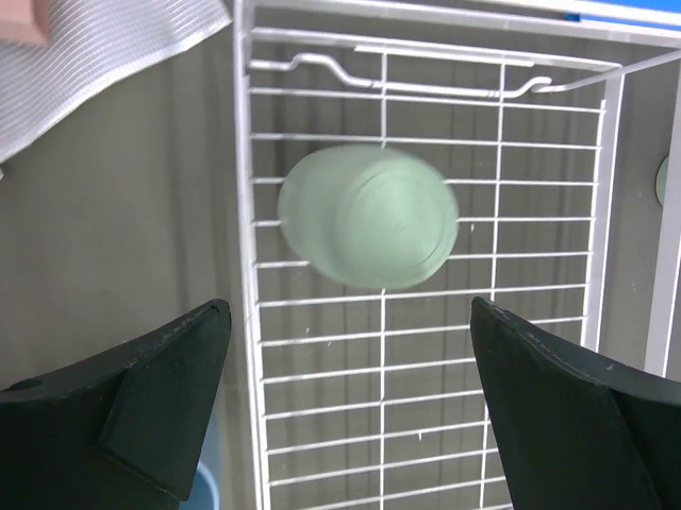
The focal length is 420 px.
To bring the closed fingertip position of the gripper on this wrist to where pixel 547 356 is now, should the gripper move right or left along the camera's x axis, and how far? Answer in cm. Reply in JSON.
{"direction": "right", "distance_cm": 4.3}

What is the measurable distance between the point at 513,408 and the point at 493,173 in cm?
26.0

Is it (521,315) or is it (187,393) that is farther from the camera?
(521,315)

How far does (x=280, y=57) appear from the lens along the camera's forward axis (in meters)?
0.281

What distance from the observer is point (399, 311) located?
1.101 ft

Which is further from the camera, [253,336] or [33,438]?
[253,336]

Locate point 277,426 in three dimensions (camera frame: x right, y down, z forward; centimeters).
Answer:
(-5.5, 13.6, 32.9)

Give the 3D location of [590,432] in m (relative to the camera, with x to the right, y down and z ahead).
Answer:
(0.044, 0.032, 0.073)

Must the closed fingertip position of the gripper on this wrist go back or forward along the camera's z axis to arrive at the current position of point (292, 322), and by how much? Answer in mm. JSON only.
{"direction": "forward", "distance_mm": 168}

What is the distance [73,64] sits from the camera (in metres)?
0.249

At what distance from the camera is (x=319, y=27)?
0.286 m

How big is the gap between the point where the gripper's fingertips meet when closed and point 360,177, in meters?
0.050

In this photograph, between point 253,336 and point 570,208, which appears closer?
point 253,336

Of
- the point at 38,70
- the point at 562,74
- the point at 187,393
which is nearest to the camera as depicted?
the point at 187,393

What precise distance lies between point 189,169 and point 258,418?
17.4 centimetres

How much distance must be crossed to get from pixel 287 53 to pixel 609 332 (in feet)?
1.217

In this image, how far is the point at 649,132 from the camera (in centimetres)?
36.0

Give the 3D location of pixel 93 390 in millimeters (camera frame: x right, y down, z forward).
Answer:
(-45, 24, 73)

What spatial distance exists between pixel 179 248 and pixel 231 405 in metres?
0.127

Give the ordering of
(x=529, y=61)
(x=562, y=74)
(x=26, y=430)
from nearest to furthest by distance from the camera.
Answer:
(x=26, y=430) → (x=529, y=61) → (x=562, y=74)

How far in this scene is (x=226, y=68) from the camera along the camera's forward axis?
0.909 feet

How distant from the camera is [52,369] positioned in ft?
0.934

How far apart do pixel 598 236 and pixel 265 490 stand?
11.96 inches

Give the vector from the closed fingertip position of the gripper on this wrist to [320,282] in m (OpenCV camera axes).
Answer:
(-0.020, 0.001, 0.167)

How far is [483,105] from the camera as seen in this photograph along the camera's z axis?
32.2 cm

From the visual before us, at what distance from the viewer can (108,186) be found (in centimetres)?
27.3

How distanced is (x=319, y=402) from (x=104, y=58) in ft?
0.925
